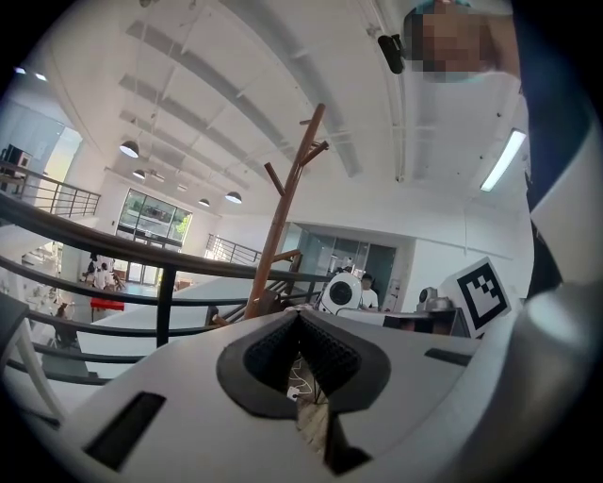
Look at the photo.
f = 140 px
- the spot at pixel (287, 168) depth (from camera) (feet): 13.1
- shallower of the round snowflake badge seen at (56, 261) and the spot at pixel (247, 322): Not found
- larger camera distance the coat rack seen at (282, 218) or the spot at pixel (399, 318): coat rack seen at (282, 218)
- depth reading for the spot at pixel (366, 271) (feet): 14.2
